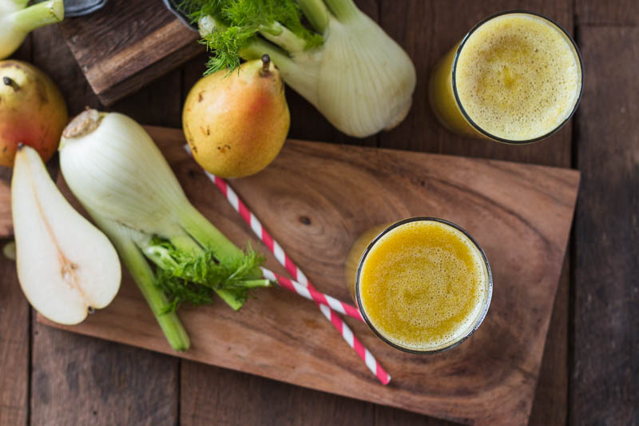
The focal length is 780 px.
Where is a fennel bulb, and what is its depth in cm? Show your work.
Location: (151, 220)
Edge pixels: (74, 119), (235, 308)
Span in pixels = √((235 − 74)² + (308 − 119)²) = 248 px
Physical span ≈ 15.1 cm
Depth = focal length × physical span / span in pixels = 780 × 15.1 / 248 = 47.5 cm
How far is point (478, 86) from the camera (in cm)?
45.2
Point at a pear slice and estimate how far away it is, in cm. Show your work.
Location: (57, 248)
Edge pixels: (17, 152), (86, 313)
Span in pixels = √((86 − 17)² + (313 − 152)²) = 175 px
Physical span ≈ 10.7 cm
Depth = focal length × physical span / span in pixels = 780 × 10.7 / 175 = 47.7 cm
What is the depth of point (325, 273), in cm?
49.4
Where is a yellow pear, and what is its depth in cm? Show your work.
Location: (236, 119)
Edge pixels: (208, 170), (268, 58)
Span in pixels = √((268 − 208)² + (170 − 58)²) = 127 px
Physical span ≈ 7.2 cm
Depth = focal length × physical span / span in pixels = 780 × 7.2 / 127 = 44.2 cm
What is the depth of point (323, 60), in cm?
45.2
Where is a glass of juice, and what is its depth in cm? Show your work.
Location: (509, 79)
Edge pixels: (430, 103), (581, 57)
Span in pixels = √((581 − 430)² + (103 − 57)²) = 158 px
Physical span ≈ 9.1 cm
Depth = focal length × physical span / span in pixels = 780 × 9.1 / 158 = 44.9 cm
